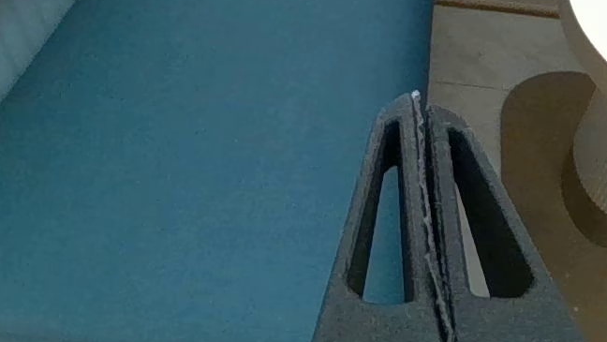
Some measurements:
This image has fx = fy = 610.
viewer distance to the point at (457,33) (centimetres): 157.2
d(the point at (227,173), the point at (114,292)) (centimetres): 16.9
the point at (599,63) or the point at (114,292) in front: point at (599,63)
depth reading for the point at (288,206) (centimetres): 65.8
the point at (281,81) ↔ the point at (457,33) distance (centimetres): 94.0
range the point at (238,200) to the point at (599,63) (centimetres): 40.3
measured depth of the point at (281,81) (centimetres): 77.6
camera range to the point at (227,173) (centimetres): 68.7
